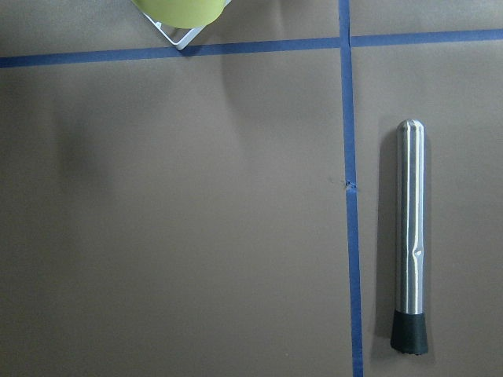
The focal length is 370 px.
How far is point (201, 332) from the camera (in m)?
0.349
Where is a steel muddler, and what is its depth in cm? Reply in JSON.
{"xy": [409, 236], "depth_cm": 33.5}
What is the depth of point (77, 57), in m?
0.343
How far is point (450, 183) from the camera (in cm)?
33.9
